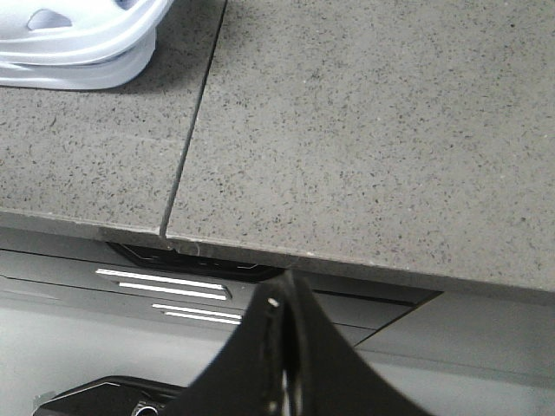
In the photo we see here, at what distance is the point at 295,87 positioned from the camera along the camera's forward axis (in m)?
0.327

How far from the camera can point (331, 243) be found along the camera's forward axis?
276 mm

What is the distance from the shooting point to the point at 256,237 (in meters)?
0.278

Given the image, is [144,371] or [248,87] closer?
[248,87]

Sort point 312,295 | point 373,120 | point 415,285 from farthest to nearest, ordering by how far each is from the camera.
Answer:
point 373,120
point 415,285
point 312,295

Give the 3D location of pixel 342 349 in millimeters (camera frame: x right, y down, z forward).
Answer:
(12, 28, 79)

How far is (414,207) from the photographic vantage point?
285mm

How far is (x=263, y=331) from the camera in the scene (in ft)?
0.284

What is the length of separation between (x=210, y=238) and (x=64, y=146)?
0.130 m

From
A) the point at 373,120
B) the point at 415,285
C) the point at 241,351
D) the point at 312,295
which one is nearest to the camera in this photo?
the point at 241,351

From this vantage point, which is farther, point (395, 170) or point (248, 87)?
point (248, 87)

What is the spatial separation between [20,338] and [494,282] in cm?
114.8

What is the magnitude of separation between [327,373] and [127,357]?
110.8cm

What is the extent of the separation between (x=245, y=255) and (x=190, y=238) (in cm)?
3.9

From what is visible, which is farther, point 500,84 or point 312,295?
point 500,84

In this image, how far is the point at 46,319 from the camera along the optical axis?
42.63 inches

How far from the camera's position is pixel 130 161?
11.96 inches

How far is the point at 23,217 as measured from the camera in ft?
0.978

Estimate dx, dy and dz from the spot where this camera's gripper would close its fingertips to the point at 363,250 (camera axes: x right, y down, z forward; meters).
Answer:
(0.054, 0.002, 0.157)

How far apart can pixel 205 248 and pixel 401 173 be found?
144 mm

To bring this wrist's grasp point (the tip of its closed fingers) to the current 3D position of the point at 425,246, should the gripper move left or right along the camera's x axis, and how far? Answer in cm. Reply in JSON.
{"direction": "right", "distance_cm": 9.3}

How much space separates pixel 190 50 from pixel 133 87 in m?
0.055

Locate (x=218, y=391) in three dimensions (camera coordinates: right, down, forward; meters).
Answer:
(-0.009, 0.030, 0.067)

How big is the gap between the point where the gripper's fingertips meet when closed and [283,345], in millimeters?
21

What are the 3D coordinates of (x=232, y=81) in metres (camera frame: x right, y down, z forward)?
(-0.032, -0.090, 0.330)

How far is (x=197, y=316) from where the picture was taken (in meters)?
0.842

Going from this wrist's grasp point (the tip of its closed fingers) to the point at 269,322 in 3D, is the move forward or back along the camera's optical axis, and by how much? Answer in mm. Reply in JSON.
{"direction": "back", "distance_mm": 26}
